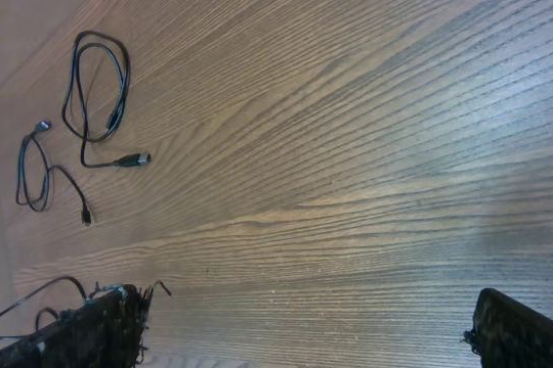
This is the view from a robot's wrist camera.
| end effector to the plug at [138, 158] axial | 13 in |
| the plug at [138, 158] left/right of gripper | left |
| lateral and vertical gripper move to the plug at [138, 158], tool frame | 9 in to the left / 3 in down |
